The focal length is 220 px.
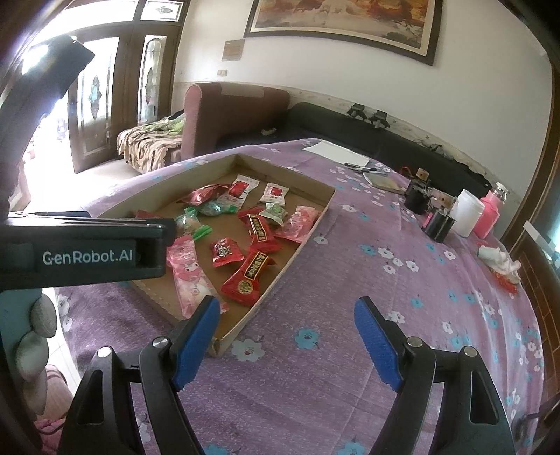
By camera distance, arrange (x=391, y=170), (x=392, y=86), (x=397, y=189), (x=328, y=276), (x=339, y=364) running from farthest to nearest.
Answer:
(x=392, y=86), (x=391, y=170), (x=397, y=189), (x=328, y=276), (x=339, y=364)

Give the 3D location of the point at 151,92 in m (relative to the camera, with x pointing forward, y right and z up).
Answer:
(2.076, -1.899, 2.105)

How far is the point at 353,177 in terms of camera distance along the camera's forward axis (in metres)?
0.528

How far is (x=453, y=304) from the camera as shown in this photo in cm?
24.0

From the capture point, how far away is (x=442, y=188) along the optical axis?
1.211m

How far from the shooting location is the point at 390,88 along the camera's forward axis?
1.248 m

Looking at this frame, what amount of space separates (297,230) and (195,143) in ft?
4.293

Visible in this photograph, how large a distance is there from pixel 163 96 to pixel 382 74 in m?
2.887

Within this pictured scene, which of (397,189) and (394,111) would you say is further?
(394,111)

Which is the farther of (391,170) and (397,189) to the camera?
(391,170)

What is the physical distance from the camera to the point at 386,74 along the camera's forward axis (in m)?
1.202

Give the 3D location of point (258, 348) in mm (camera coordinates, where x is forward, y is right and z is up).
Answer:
(159, -22, -88)

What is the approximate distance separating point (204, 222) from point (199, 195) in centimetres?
3.7

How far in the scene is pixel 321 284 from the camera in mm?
231

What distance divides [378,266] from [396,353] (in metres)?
0.225

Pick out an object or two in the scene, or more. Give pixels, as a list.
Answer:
- framed painting [345, 23]

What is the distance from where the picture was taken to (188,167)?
1.194 feet

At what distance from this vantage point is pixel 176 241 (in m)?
0.204
